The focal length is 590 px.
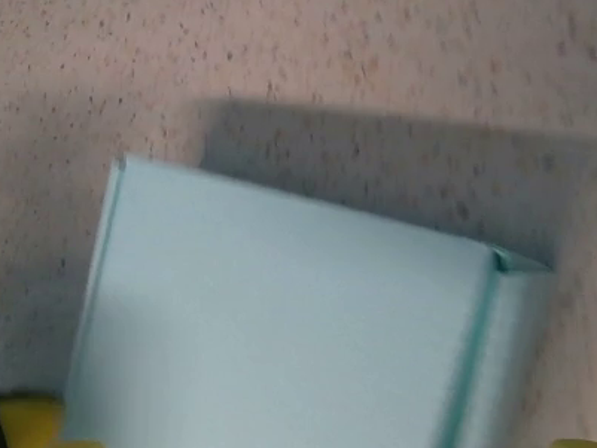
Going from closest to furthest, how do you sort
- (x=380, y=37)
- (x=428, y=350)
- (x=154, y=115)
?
(x=428, y=350)
(x=380, y=37)
(x=154, y=115)

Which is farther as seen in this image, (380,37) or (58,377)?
(58,377)

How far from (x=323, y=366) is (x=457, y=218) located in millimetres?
63

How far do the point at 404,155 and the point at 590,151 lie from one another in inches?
2.24

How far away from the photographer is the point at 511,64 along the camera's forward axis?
0.172 metres

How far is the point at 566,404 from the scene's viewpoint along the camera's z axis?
0.155 m

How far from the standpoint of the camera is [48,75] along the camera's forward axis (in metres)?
0.333

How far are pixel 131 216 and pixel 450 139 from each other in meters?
0.113

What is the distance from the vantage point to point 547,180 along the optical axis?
0.163 m

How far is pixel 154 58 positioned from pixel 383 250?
0.578 ft

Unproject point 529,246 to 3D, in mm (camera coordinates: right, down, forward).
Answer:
(66, 6, 165)

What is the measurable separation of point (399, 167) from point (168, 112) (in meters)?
0.122

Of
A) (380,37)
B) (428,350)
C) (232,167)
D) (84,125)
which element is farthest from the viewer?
(84,125)

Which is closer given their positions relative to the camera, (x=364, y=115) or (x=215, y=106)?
(x=364, y=115)

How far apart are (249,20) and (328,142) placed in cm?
6.7

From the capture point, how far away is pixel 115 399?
0.208m

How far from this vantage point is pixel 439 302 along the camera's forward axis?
0.451ft

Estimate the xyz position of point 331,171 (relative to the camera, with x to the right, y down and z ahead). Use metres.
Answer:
(0.012, -0.018, 0.209)

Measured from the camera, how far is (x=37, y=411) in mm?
260

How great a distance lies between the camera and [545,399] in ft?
0.520

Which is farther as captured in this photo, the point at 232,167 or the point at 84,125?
the point at 84,125

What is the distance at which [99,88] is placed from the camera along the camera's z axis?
11.88 inches

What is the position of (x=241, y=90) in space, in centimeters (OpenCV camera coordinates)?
(-2.3, -5.4, 23.9)
